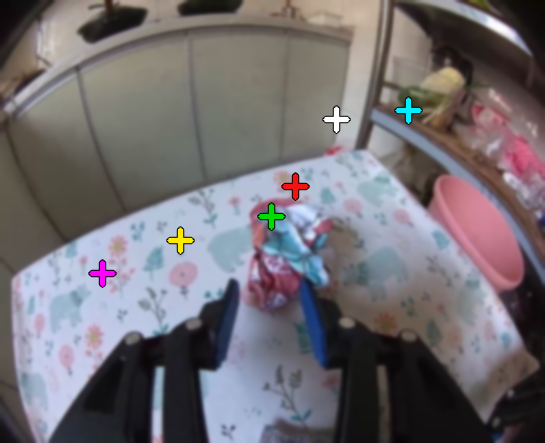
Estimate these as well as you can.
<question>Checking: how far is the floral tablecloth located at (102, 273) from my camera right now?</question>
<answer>13.6 centimeters</answer>
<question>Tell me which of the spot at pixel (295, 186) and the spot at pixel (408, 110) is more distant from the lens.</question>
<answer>the spot at pixel (408, 110)</answer>
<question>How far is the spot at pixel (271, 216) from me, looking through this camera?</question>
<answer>12.7 centimeters</answer>
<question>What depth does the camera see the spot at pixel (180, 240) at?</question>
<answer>16.4 centimeters</answer>
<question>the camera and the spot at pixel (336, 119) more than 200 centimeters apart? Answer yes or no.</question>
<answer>no</answer>
